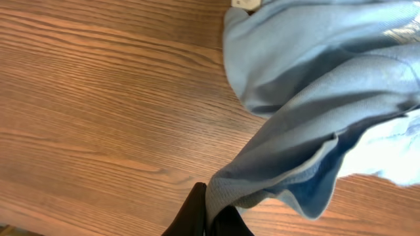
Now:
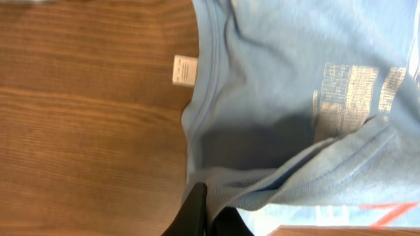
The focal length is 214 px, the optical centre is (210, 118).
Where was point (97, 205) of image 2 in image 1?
[141, 141]
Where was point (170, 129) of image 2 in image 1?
[216, 74]
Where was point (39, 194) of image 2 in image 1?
[89, 126]
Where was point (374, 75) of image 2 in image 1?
out of view
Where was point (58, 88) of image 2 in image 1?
[97, 20]
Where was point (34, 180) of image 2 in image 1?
[83, 113]
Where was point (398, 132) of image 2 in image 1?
out of view
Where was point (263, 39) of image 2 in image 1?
out of view
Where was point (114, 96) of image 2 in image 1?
[156, 32]
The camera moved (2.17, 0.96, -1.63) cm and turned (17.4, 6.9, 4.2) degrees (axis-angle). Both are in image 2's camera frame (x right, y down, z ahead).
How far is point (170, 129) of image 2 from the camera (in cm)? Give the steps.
In image 1: (216, 74)
Lens distortion: small
Without the rotation = (216, 74) rotated by (-17.4, -6.9, -4.2) degrees = (189, 140)
Parallax in x = 189 - 170 = 19 px
Pixels from centre = 189 - 210 = -21 px
Depth = (focal length * move right - pixels from centre * move ahead) / parallax = (214 * 2.17 - (-21) * (-1.63)) / 19 = (464.38 - 34.23) / 19 = 430.15 / 19 = 22.6 cm
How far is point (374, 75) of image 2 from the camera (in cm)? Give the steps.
In image 1: out of view, so can't triangulate
Depth by eye ≈ 20.2 cm
